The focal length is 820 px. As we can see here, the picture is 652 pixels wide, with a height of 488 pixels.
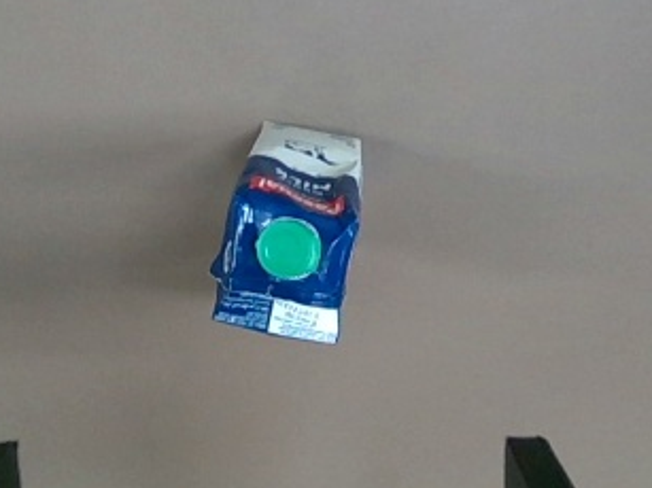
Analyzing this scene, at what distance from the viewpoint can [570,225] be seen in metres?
0.646

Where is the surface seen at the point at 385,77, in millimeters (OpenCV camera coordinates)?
(45, -126, 612)

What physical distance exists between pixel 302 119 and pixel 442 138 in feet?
0.355

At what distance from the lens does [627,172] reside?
63.4 centimetres

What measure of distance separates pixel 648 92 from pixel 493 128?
0.394 feet

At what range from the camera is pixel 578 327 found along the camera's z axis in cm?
67.1

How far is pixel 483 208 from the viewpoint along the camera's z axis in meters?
0.642

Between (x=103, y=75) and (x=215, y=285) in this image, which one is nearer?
(x=103, y=75)

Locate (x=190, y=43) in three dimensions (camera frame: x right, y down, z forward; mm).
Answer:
(-102, -151, 605)

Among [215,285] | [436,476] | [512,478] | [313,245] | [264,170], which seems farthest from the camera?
[436,476]

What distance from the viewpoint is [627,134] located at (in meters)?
0.625

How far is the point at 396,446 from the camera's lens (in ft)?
2.301

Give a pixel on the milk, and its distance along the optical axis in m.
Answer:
[294,240], 0.435 m

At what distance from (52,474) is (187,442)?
0.119 meters

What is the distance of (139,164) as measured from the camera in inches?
24.87

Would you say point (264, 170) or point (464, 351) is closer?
point (264, 170)

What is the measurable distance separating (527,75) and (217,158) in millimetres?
244

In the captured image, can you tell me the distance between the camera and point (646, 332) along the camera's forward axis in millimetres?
672
